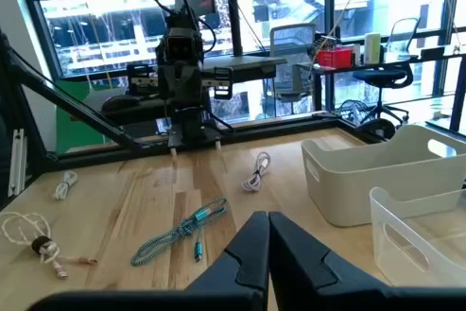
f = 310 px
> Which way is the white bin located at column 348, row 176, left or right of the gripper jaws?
Easy: right.
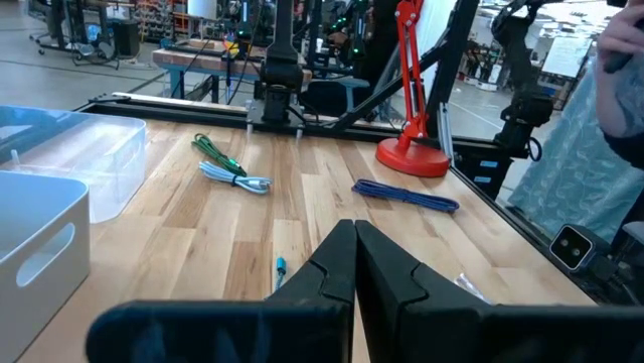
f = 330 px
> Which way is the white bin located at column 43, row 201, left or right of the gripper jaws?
Easy: left.
